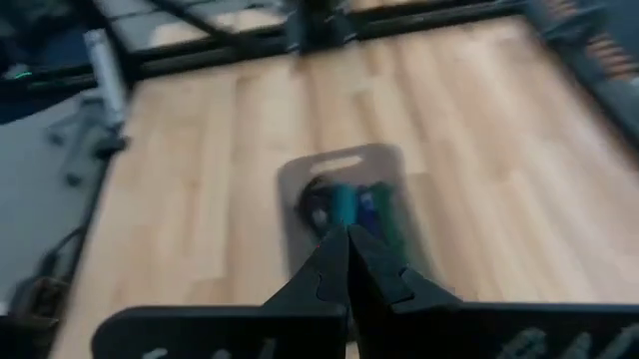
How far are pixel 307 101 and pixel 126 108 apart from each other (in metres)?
0.33

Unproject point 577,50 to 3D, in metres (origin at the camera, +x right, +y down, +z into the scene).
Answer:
(0.412, -0.208, 0.508)

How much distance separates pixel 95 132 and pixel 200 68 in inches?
8.53

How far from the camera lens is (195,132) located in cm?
53.1

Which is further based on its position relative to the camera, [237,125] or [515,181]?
[237,125]

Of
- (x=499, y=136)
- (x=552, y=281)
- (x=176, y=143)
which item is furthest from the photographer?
(x=176, y=143)

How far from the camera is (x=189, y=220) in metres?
0.44

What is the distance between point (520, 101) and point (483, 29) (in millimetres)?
186

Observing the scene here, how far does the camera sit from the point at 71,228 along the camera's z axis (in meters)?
0.45

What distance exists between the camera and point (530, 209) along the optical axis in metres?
0.39

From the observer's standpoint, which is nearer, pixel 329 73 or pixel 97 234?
pixel 97 234

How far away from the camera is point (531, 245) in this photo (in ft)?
1.20

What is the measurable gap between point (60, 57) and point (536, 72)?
5.364ft

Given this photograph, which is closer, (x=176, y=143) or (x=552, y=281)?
(x=552, y=281)

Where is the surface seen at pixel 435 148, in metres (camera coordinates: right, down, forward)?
(0.167, -0.048, 0.454)

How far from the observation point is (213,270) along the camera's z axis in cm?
39.6

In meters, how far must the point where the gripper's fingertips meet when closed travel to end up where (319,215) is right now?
0.30

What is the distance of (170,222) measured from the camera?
44.1 centimetres

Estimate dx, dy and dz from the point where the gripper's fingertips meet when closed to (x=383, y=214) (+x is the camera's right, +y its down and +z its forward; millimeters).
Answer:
(73, 21, 292)

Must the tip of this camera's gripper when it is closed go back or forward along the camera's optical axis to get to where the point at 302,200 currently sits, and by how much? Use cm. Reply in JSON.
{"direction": "forward", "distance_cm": 32.1}

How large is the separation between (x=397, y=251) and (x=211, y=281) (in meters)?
0.22

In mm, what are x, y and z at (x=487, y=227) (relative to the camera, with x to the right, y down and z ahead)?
(203, 54, 383)

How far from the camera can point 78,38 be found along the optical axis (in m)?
1.38

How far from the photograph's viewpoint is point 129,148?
0.53 metres

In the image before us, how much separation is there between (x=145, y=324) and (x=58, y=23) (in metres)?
1.91

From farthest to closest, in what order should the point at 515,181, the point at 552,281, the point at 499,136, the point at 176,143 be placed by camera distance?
the point at 176,143 → the point at 499,136 → the point at 515,181 → the point at 552,281

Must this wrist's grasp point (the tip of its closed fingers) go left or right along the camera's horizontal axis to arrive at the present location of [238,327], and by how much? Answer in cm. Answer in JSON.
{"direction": "left", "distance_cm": 1.9}
